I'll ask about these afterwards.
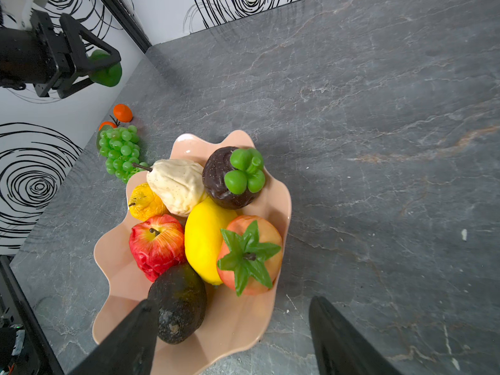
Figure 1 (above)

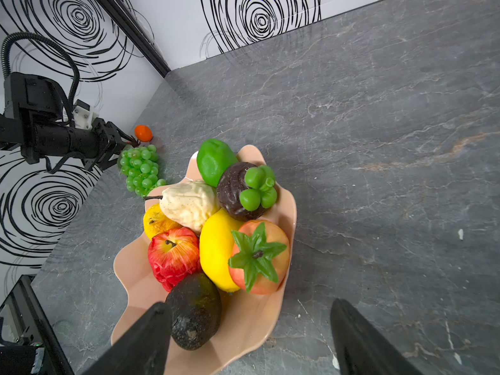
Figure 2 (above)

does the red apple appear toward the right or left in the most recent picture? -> Left.
